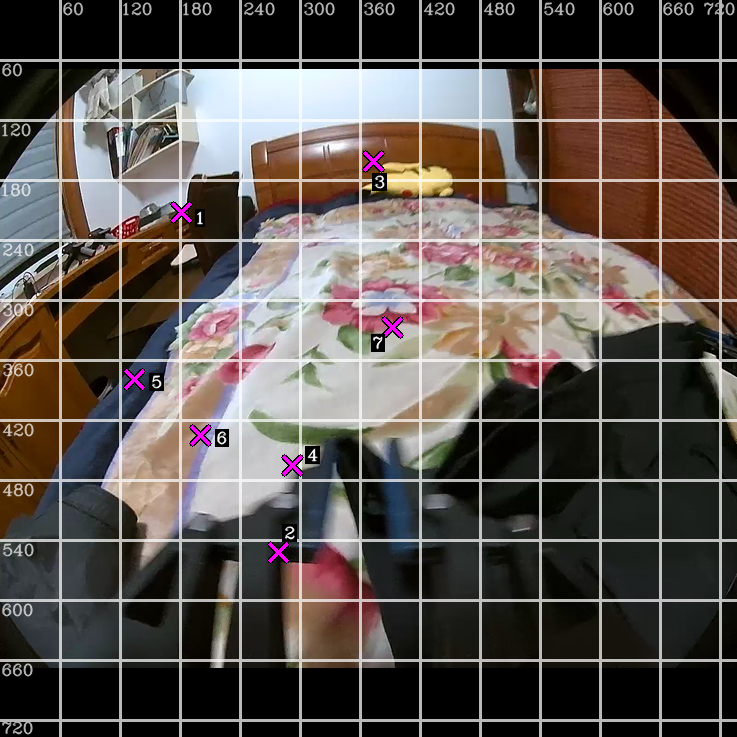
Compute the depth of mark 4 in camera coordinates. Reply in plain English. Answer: The scene depth at mark 4 is 0.232 metres.
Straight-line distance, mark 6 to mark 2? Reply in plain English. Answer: The segment joining mark 6 and mark 2 has a length of 0.258 metres.
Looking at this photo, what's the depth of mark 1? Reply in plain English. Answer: The camera sees mark 1 at a depth of 1.236 metres.
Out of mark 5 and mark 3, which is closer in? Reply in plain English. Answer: Out of mark 5 and mark 3, closest to the camera is mark 5.
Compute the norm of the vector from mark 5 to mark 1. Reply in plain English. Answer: In the real scene, mark 5 and mark 1 are separated by 1.515 metres, point to point.
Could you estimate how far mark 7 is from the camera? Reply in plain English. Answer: The scene depth at mark 7 is 0.378 metres.
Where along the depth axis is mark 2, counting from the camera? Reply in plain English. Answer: The scene depth at mark 2 is 0.060 metres.
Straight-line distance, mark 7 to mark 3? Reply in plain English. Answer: Mark 7 and mark 3 are 1.331 metres apart.
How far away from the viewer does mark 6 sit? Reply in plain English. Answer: Mark 6 appears at a camera distance of 0.266 metres.
